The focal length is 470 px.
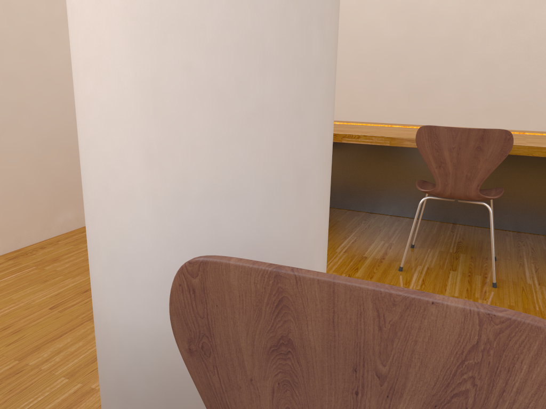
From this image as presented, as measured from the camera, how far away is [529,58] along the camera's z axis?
165 inches

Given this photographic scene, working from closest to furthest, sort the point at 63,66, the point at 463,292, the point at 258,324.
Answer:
1. the point at 258,324
2. the point at 463,292
3. the point at 63,66

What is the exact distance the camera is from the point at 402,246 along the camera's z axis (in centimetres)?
259

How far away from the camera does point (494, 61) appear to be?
4.31m

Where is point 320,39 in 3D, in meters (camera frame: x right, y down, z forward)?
(0.07, -0.24, 0.67)

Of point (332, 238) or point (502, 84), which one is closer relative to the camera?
point (332, 238)

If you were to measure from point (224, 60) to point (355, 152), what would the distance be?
267cm

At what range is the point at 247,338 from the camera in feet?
1.59

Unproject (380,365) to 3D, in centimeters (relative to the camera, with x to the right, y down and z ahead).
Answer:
(10, 15, 44)

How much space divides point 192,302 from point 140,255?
0.20m

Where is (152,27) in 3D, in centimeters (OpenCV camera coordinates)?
(-15, -22, 58)

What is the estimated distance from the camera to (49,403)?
129 centimetres

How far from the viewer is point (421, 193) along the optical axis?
3.06m

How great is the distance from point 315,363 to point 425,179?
2754mm

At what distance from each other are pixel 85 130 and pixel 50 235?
7.10ft

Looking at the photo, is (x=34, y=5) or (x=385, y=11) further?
(x=385, y=11)

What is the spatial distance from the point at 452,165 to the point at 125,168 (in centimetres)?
173

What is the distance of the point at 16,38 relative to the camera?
2.29 meters

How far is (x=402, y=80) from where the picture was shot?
4.67 m

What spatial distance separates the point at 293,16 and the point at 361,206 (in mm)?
2707

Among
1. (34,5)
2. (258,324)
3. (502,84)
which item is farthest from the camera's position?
(502,84)

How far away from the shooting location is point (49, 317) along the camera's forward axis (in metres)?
1.75

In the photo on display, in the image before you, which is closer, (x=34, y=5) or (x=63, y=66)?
(x=34, y=5)
